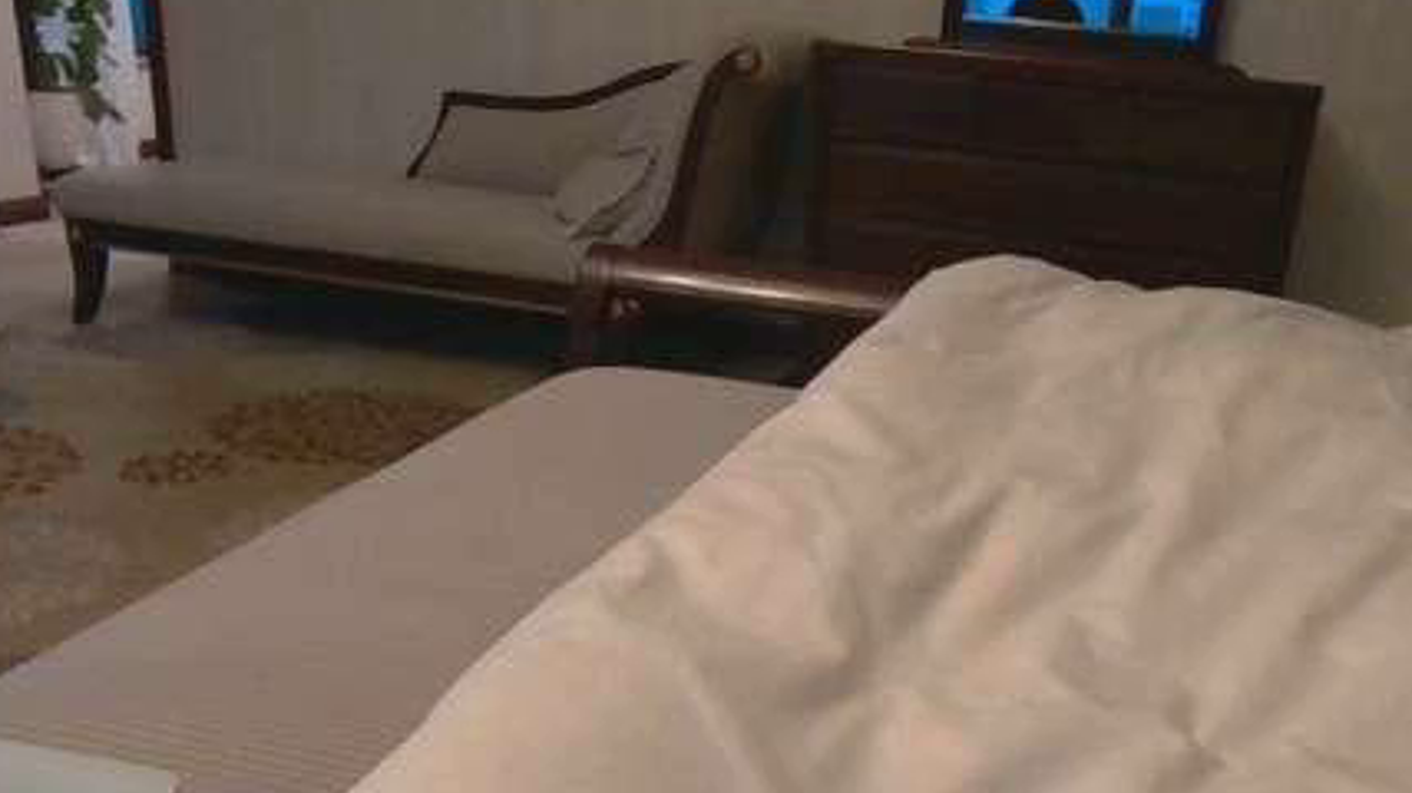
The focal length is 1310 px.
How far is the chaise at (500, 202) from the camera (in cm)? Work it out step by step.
Actual size ≈ 173.7 cm
Edge pixels: (74, 266), (754, 164)
Apparent size = √((754 − 74)² + (266 − 164)²) = 688 px
Distance = focal length × actual size / apparent size = 1310 × 173.7 / 688 = 330.7 cm
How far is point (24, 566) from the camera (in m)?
1.97
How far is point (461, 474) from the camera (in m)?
1.28
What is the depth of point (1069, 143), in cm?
294.3
